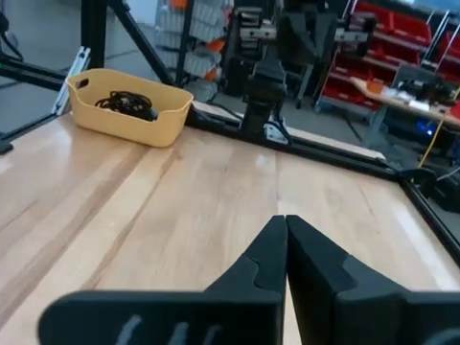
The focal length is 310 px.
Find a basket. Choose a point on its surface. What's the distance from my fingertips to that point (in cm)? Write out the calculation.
Where the fingertips would meet: pixel (283, 227), depth ~ 10.9 cm
Basket: pixel (91, 85), depth ~ 57.4 cm
Forward = object depth - fingertip depth = 57.4 - 10.9 = 46.5 cm
Right of the fingertips ~ -31.2 cm
Down from the fingertips ~ -18.3 cm
Distance = sqrt(forward**2 + right**2 + down**2) = sqrt(46.5**2 + (-31.2)**2 + (-18.3)**2) = 58.9 cm
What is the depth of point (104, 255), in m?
0.321
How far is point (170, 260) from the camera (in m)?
0.340
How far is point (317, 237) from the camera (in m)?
0.086
